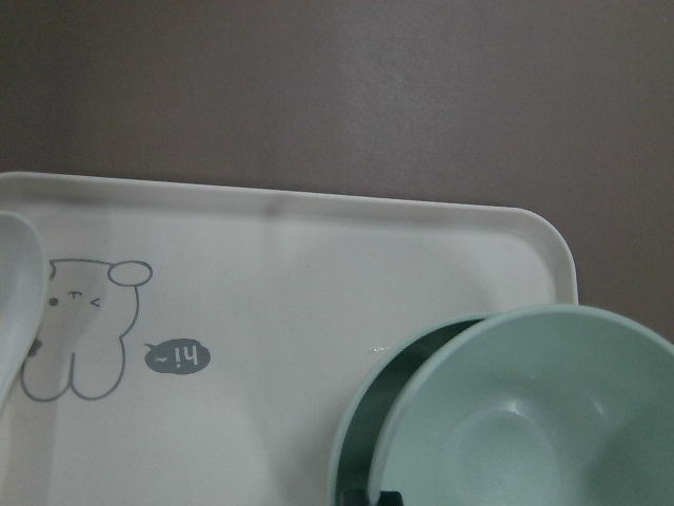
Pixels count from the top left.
Which of these is closer to the viewer: the point at (660, 419) or the point at (461, 142)? -> point at (660, 419)
Which of these is closer to the viewer: the point at (305, 334) or the point at (587, 218)? -> point at (305, 334)
Which of these is closer to the viewer: the point at (410, 440) or the point at (440, 258)? -> point at (410, 440)
What is the Euclidean distance between the point at (587, 218) and the point at (305, 334) (centimetres)? Number only. -> 18.4
the depth at the point at (468, 71) (centimetres)? Number only. -> 29.6
The point at (660, 419) from the point at (468, 71), distance (centimetres)? Number only. -> 21.0
